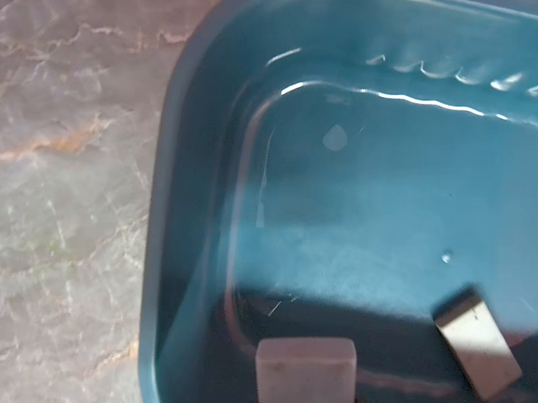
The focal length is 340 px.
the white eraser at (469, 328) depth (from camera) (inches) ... 6.5
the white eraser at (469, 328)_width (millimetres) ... 24
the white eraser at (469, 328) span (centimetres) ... 4.8
